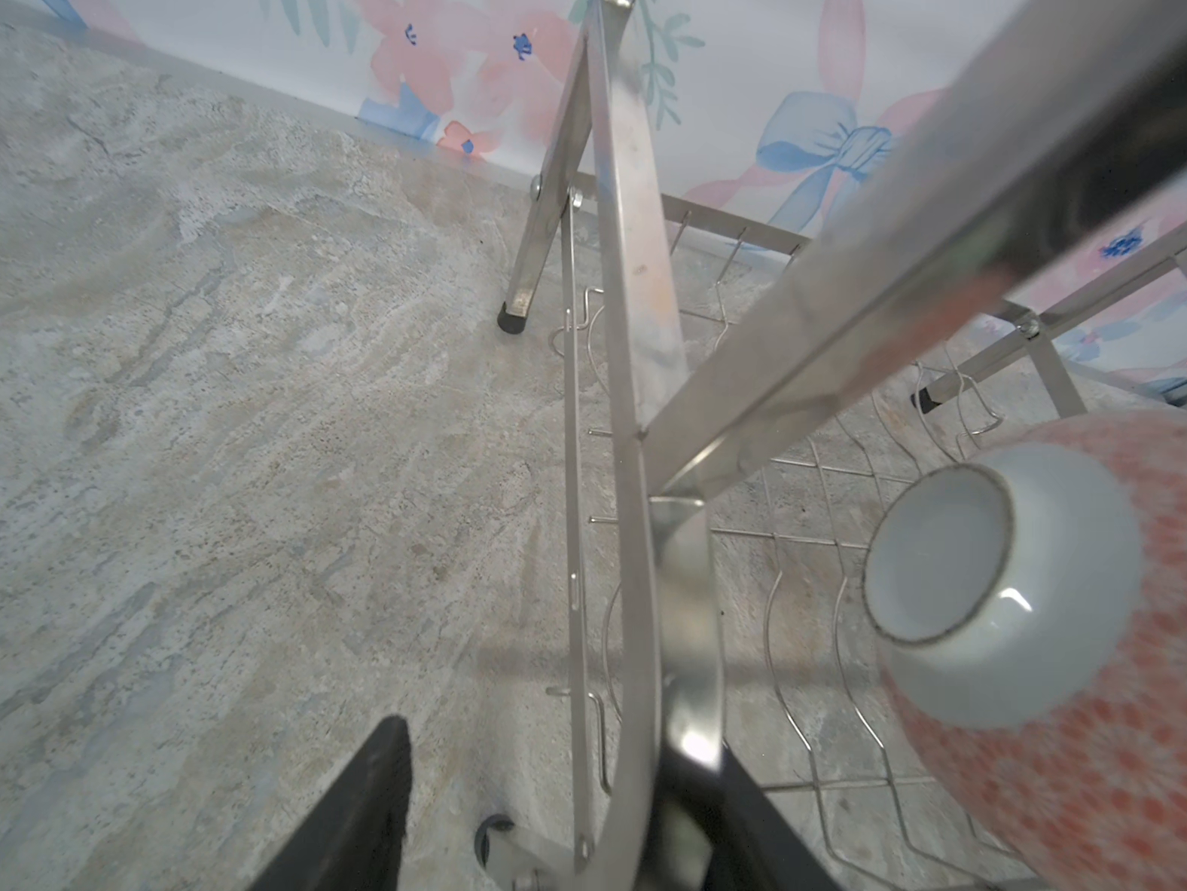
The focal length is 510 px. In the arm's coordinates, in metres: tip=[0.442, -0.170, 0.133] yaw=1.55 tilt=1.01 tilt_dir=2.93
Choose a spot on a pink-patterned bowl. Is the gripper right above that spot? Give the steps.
Pink-patterned bowl: at (1084, 635)
Spot straight below the gripper: (453, 754)
Gap right in the image ≈ 0.099 m
Gap up in the image ≈ 0.016 m
Image right, in the arm's axes = (cos(yaw), sin(yaw)) = (cos(1.55), sin(1.55)) = (0.021, 1.000)
Image up, in the arm's axes = (-sin(yaw), cos(yaw)) = (-1.000, 0.021)
Move = gap right · image right + gap up · image up = 0.099 · (0.021, 1.000) + 0.016 · (-1.000, 0.021) = (-0.014, 0.099) m
Goal = tip + move = (0.442, -0.170) + (-0.014, 0.099) = (0.428, -0.071) m
Distance to move = √((-0.014)² + 0.099²) = 0.100 m
Lined up (within 0.02 m)? 0.100 ≥ 0.02, so no
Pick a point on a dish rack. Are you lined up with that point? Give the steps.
Dish rack: at (1049, 139)
Spot straight below the gripper: (453, 754)
Gap right in the image ≈ 0.014 m
Gap up in the image ≈ 0.037 m
Image right, in the arm's axes = (cos(yaw), sin(yaw)) = (cos(1.55), sin(1.55)) = (0.021, 1.000)
Image up, in the arm's axes = (-sin(yaw), cos(yaw)) = (-1.000, 0.021)
Move = gap right · image right + gap up · image up = 0.014 · (0.021, 1.000) + 0.037 · (-1.000, 0.021) = (-0.037, 0.015) m
Goal = tip + move = (0.442, -0.170) + (-0.037, 0.015) = (0.405, -0.155) m
Distance to move = √((-0.037)² + 0.015²) = 0.040 m
Lined up (within 0.02 m)? 0.040 ≥ 0.02, so no
